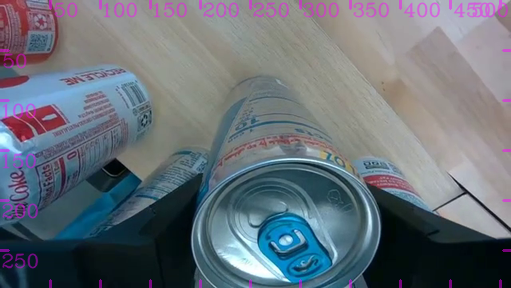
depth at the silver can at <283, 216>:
3 inches
